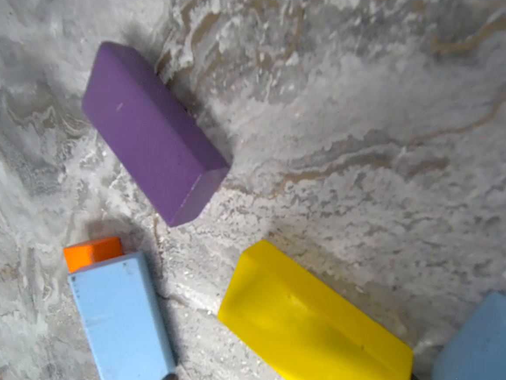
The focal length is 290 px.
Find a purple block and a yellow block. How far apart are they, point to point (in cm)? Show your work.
Purple block: pixel (177, 167), depth ≈ 9.8 cm
Yellow block: pixel (335, 353), depth ≈ 8.5 cm
Gap across the image ≈ 7.3 cm
Depth gap = 9.8 - 8.5 = 1.3 cm
Distance = √(gap across the image² + depth gap²) = √(7.3² + 1.3²) = 7.4 cm
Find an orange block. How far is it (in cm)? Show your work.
Position in the image: (86, 253)
Edge pixels: (66, 261), (120, 244)
Size in pixels = √((120 - 66)² + (261 - 244)²) = 57 px
Physical size ≈ 2.8 cm
Distance from the camera = focal length × physical size / size in pixels = 290 × 2.8 / 57 = 14.2 cm
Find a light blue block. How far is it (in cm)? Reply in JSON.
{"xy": [113, 289], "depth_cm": 13.0}
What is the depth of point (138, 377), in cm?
13.6
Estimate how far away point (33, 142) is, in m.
0.158
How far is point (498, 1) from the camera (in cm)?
6.6
